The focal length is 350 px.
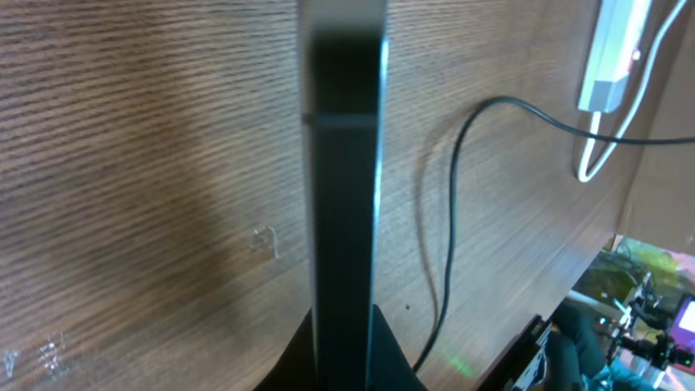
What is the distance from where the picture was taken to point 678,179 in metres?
0.62

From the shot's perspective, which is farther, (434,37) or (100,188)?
(434,37)

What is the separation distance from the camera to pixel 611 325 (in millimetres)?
1637

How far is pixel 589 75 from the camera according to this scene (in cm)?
32.3

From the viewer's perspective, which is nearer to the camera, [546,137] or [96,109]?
[96,109]

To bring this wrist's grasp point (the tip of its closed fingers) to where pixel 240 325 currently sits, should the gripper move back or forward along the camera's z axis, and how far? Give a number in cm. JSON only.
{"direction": "forward", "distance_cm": 5.6}

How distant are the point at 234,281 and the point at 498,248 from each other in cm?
25.7

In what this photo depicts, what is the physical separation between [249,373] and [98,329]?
0.07 metres

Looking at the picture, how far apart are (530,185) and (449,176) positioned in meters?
0.14

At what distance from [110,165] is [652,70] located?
2.124 ft

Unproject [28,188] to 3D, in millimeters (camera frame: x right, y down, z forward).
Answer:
(-84, -2, 92)

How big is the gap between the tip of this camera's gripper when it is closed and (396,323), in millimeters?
159

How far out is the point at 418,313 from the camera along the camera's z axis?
0.26m

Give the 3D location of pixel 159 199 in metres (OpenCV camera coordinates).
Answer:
(-0.061, 0.001, 0.113)

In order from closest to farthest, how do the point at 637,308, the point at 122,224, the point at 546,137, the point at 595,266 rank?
1. the point at 122,224
2. the point at 546,137
3. the point at 637,308
4. the point at 595,266

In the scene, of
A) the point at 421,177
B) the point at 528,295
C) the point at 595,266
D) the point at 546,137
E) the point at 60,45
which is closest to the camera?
the point at 60,45

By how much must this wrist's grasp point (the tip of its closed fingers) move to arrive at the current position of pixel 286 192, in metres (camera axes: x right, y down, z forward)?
(-0.024, -0.035, 0.050)

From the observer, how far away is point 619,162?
21.31 inches

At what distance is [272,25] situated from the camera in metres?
0.12

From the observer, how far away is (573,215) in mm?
462

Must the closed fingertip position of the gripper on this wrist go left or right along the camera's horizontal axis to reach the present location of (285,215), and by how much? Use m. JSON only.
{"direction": "left", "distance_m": 0.025}

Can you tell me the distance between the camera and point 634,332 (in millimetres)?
1608

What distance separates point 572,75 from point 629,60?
0.199ft

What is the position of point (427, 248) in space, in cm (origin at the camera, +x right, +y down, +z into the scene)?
(5.3, 3.4, 23.6)

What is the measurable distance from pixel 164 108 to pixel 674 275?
8.201 feet

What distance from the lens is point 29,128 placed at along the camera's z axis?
8.8cm

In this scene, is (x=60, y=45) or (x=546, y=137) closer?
(x=60, y=45)
